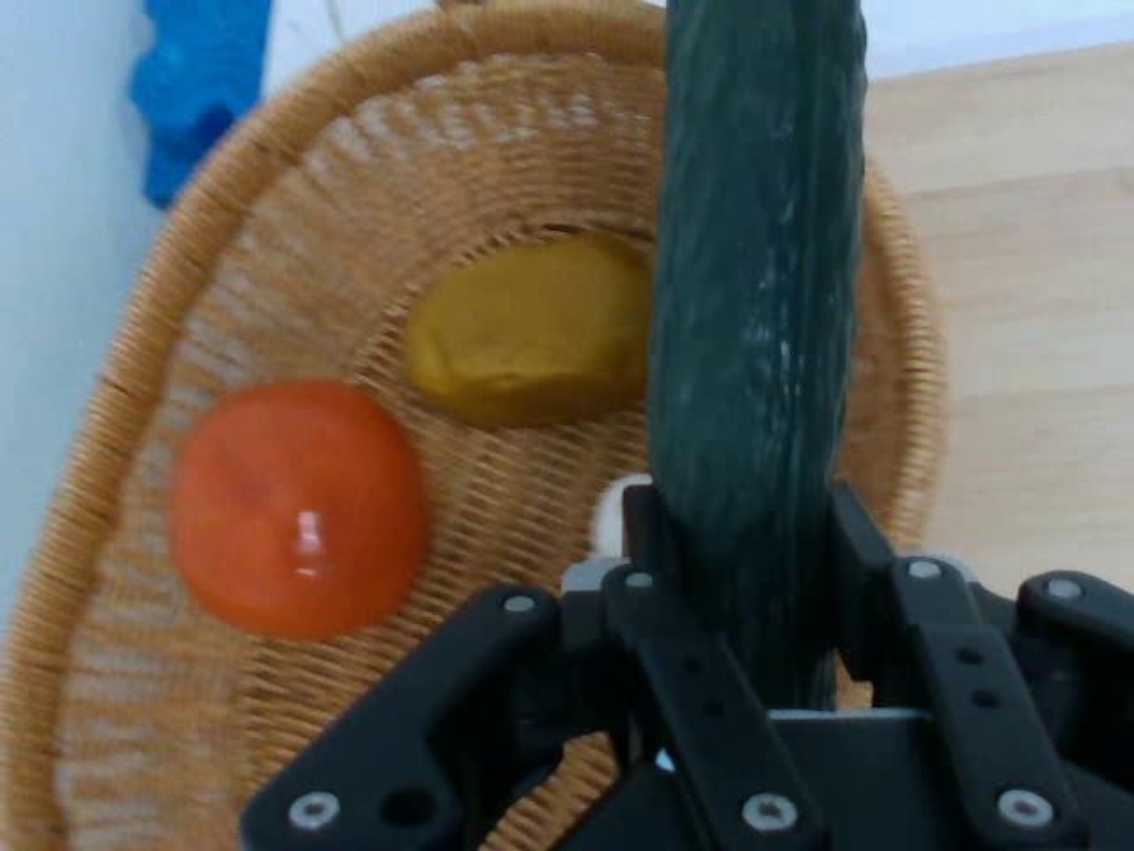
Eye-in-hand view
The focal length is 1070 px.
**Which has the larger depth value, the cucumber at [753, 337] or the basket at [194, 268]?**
the basket

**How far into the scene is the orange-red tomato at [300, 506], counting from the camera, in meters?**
0.330 m

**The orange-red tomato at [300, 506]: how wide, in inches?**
3.2 in

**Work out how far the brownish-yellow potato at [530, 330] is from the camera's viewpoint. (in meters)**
0.324 m

